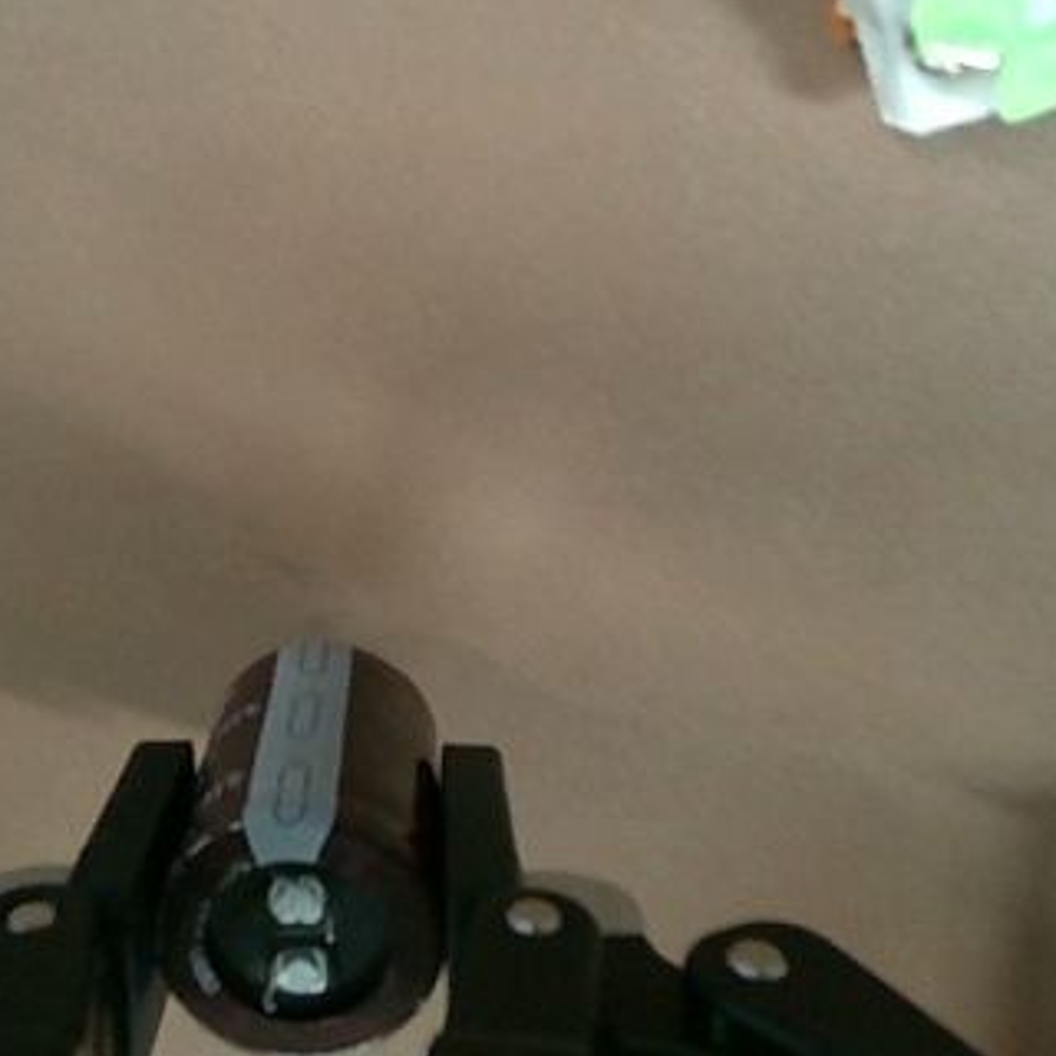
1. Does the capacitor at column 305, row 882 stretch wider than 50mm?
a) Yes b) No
b
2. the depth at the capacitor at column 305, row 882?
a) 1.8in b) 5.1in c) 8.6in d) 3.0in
b
